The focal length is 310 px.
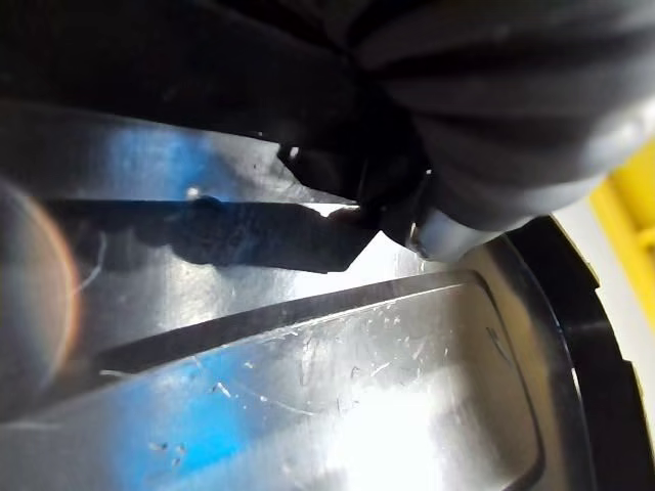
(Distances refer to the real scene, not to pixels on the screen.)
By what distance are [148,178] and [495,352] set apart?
0.17m

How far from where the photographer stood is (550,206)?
0.204 ft

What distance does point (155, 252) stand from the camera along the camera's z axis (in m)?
0.10

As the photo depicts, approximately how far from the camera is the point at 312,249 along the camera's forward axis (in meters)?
0.12

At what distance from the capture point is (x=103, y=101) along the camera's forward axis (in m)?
0.09

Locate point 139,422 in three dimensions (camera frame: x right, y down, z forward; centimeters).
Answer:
(-5.7, 4.9, 9.0)

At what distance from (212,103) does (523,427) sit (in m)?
0.21

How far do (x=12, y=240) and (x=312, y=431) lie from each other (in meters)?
0.11

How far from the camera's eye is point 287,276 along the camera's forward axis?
111mm

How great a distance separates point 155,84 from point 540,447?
9.38 inches

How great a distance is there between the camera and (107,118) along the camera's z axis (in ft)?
0.31

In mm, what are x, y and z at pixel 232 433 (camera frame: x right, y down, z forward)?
(-35, 61, 106)

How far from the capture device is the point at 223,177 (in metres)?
0.11

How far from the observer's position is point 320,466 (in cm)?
11.6

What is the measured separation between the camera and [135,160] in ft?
0.32

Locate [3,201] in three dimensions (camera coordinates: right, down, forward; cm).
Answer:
(-8.6, -1.4, 7.9)

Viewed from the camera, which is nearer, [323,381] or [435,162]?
[435,162]

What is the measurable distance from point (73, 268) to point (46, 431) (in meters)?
0.04

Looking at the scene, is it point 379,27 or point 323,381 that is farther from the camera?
point 323,381
